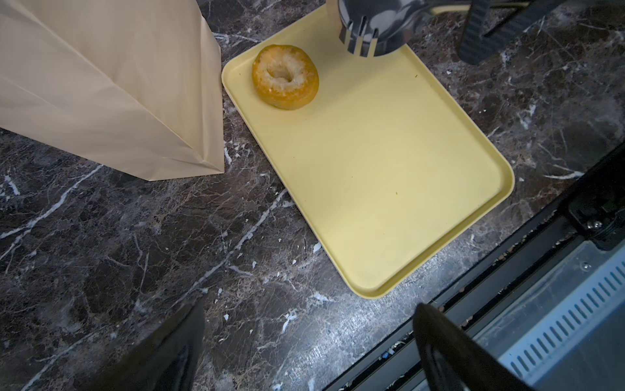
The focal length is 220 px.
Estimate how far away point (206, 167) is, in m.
0.299
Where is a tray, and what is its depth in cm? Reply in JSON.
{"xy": [391, 171], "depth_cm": 31.5}
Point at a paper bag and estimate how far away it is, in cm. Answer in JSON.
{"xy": [111, 68], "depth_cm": 14.5}
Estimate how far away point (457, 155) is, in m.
0.317
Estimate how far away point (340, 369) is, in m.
0.272
